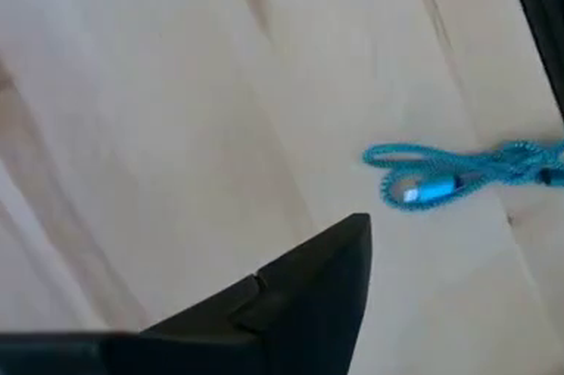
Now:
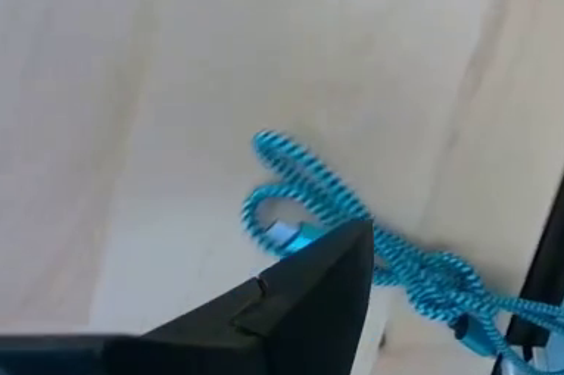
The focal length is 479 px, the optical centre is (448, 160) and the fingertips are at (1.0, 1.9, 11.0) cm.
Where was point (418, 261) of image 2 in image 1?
[492, 159]
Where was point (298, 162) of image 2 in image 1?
[392, 154]
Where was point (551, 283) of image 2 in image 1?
out of view
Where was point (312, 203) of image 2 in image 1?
[415, 169]
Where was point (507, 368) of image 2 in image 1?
out of view
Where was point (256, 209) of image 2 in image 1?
[390, 193]
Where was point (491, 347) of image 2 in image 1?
out of view
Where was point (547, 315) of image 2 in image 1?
out of view
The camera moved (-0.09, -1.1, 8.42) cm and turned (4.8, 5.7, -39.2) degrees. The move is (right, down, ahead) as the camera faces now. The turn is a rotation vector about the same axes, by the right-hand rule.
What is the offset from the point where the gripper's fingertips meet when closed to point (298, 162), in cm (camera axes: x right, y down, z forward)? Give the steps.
Match in image 1: (392, 154)
Lens distortion: small
With the camera's turn undone = (392, 154) rotated by (-4.8, -5.7, 39.2) degrees = (350, 141)
Disparity in x = 350 - 298 = 52 px
Pixels from centre = 350 - 448 = -98 px
Depth = (focal length × move right - pixels from centre × move ahead) / disparity = (479 × (-0.09) - (-98) × 8.42) / 52 = (-43.11 - (-825.16)) / 52 = 782.05 / 52 = 15.0 cm
Right of the camera = (x - centre x) × depth / focal length = (298 - 448) × 15.0 / 479 = -4.7 cm
Down from the camera = (y - centre y) × depth / focal length = (162 - 160) × 15.0 / 479 = 0.1 cm
From the fingertips = (right, down, depth) - fingertips = (-4.7, 0.1, 15.0) - (1.0, 1.9, 11.0) = (-5.7, -1.8, 4.0) cm
Between the fingers? no
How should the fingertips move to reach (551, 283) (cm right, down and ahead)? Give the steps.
Match in image 1: out of view, so can't triangulate
Depth ≈ 20.7 cm
Right of the camera = (x - centre x) × depth / focal length = (551 - 448) × 20.7 / 479 = 4.5 cm
Down from the camera = (y - centre y) × depth / focal length = (283 - 160) × 20.7 / 479 = 5.3 cm
From the fingertips = (right, down, depth) - fingertips = (4.5, 5.3, 20.7) - (1.0, 1.9, 11.0) = (3.5, 3.4, 9.7) cm
Between the fingers? no
